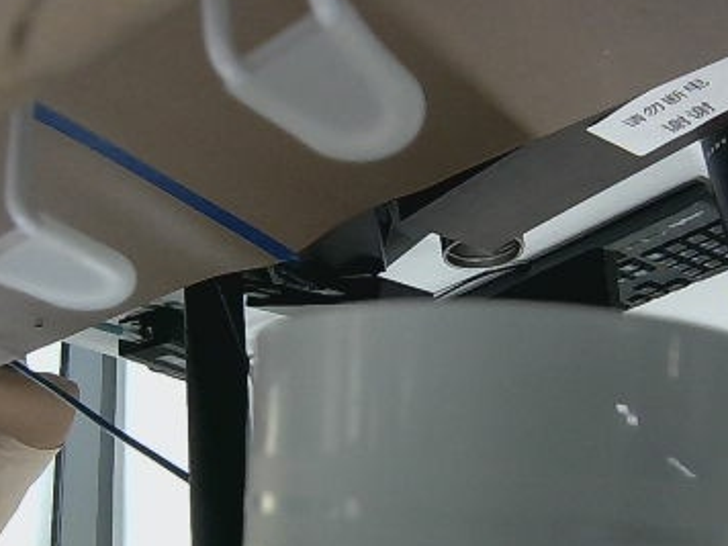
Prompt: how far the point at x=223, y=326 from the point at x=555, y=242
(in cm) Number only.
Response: 28.9

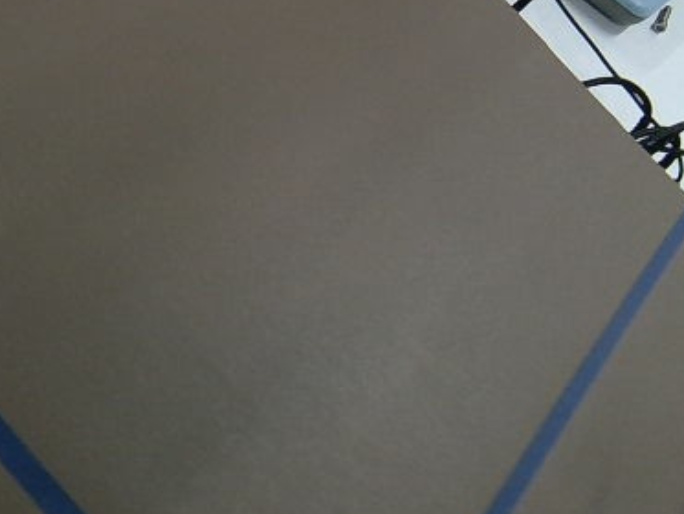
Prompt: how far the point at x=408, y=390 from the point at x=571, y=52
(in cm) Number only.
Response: 44.2

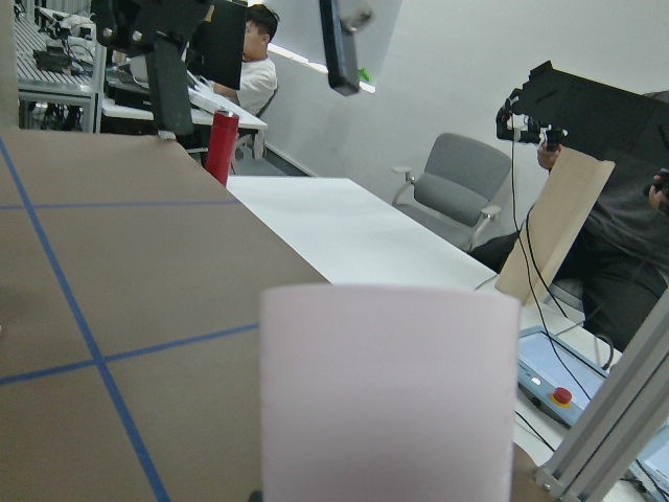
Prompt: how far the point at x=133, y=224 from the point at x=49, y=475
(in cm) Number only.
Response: 50.2

